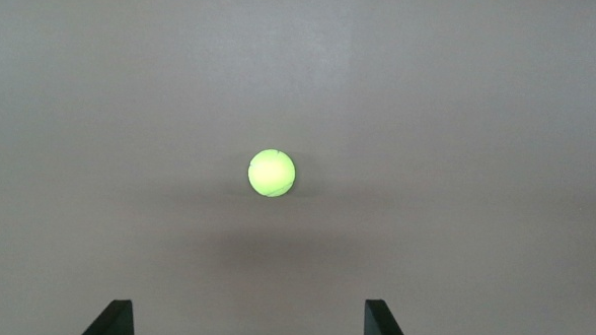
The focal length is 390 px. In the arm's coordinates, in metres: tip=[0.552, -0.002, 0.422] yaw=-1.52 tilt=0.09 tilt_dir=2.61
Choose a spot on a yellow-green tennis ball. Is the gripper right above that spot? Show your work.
Yellow-green tennis ball: at (273, 173)
Going straight down, the gripper lands at: (280, 158)
Offset right in the picture ≈ -0.010 m
Offset up in the picture ≈ -0.019 m
Picture right, in the arm's axes = (cos(yaw), sin(yaw)) = (cos(-1.52), sin(-1.52)) = (0.051, -0.999)
Picture up, in the arm's axes = (-sin(yaw), cos(yaw)) = (0.999, 0.051)
Move = offset right * picture right + offset up * picture up = -0.010 * (0.051, -0.999) + (-0.019) * (0.999, 0.051) = (-0.019, 0.009) m
New position = tip + move = (0.552, -0.002) + (-0.019, 0.009) = (0.533, 0.007) m
Distance to move = sqrt((-0.019)^2 + 0.009^2) = 0.021 m
Lined up (within 0.02 m)? 0.021 >= 0.02, so no
